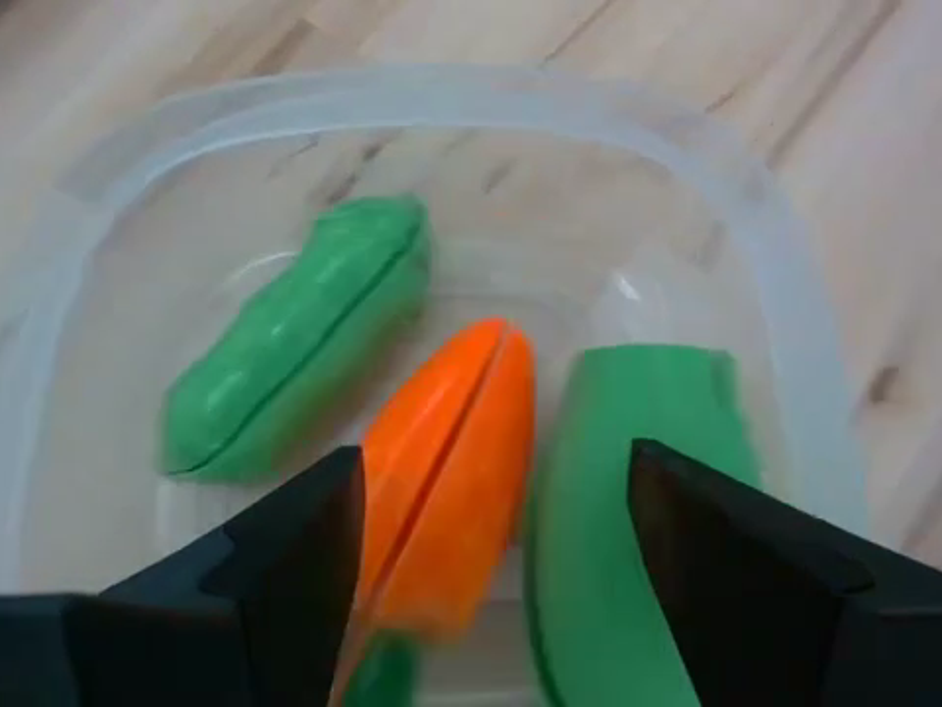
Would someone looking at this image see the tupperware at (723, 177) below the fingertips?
No.
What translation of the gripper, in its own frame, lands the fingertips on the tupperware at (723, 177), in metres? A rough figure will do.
Right 0.07 m, up 0.04 m, forward 0.09 m.
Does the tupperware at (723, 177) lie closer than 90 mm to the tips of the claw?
No.
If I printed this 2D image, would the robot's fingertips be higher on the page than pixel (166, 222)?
No.
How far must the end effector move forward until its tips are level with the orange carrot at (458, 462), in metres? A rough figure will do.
Approximately 0.01 m.
